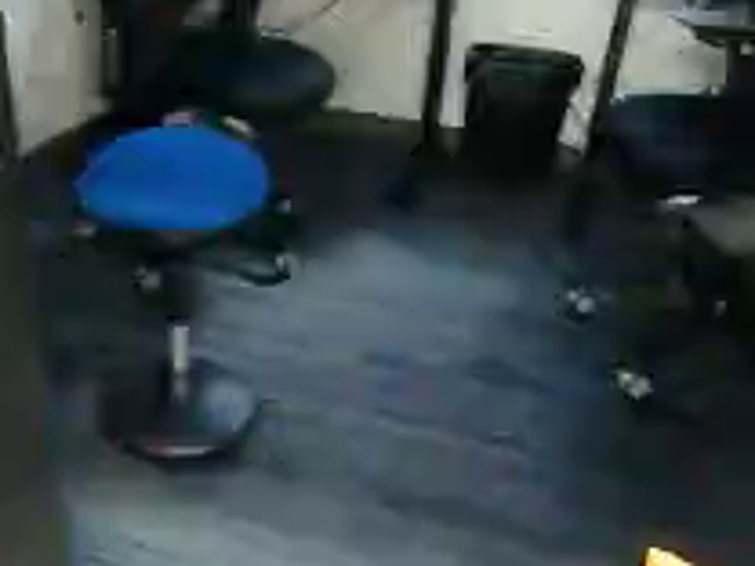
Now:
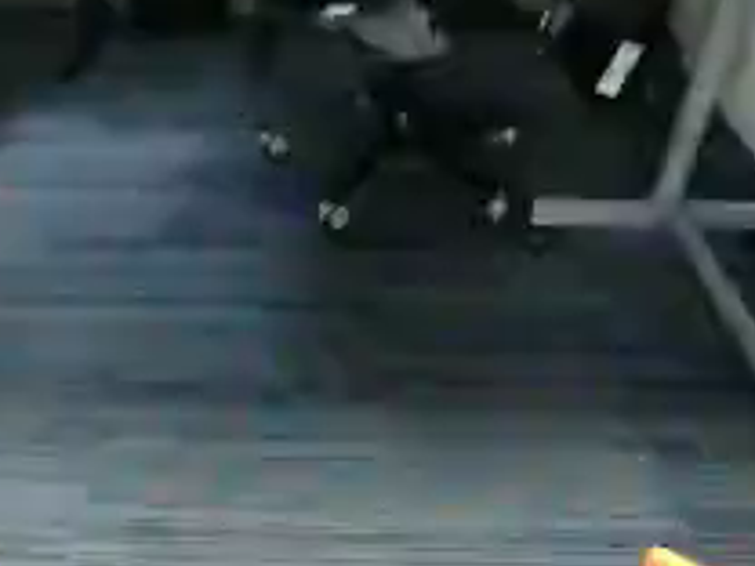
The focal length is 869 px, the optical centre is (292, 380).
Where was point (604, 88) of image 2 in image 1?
out of view
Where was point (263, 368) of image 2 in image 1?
[551, 514]
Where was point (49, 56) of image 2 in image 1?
[375, 182]
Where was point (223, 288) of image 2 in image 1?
[519, 431]
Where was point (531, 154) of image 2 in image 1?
out of view
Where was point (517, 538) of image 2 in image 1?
out of view
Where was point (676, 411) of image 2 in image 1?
out of view
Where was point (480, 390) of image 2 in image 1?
out of view
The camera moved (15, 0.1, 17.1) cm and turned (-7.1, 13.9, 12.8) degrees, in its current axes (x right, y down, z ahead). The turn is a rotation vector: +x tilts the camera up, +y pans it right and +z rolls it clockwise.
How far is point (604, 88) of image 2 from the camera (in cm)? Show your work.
In image 1: out of view, so can't triangulate
Depth ≈ 232.3 cm
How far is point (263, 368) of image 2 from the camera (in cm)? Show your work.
In image 1: (551, 514)
Lens distortion: small
Without the rotation = (551, 514) rotated by (7.1, -13.9, -12.8) degrees = (343, 368)
Parallax in x = 343 - 263 = 80 px
Pixels from centre = 343 - 292 = 51 px
Depth = (focal length · move right - pixels from centre · move ahead) / parallax = (869 · 15 - 51 · 17.1) / 80 = (13035 - 872.1) / 80 = 12162.9 / 80 = 152.0 cm
